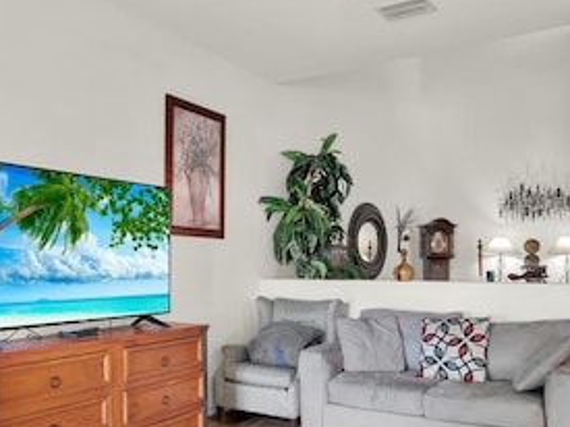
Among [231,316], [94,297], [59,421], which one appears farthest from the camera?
[231,316]

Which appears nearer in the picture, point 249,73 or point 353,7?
point 353,7

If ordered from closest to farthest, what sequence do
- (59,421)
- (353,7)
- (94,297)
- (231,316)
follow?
(59,421) → (94,297) → (353,7) → (231,316)

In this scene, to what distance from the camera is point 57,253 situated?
125 inches

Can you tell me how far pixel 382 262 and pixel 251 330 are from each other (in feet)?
9.64

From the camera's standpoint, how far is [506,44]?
5.92 meters

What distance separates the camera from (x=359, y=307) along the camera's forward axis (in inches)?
186

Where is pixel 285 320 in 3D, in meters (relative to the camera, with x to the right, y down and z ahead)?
(-0.01, 0.84, 4.65)

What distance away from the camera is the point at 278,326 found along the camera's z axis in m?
4.41

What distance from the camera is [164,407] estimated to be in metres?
3.46

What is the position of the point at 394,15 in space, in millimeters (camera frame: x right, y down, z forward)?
(715, -1290, 4168)

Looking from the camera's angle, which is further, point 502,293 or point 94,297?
point 502,293

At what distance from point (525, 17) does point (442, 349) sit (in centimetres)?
225

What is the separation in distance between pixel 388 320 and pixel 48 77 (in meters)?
2.61

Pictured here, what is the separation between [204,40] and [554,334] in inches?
122

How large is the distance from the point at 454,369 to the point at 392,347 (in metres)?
0.43

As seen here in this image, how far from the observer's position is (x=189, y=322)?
437 centimetres

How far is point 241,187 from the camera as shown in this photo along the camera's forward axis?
16.7 feet

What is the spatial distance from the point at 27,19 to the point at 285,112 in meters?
2.74

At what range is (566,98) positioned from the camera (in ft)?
23.2

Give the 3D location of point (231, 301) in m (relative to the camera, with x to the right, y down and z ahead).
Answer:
(-0.44, 0.73, 4.85)

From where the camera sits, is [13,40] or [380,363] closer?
[13,40]

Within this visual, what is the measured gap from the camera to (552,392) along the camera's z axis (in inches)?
124
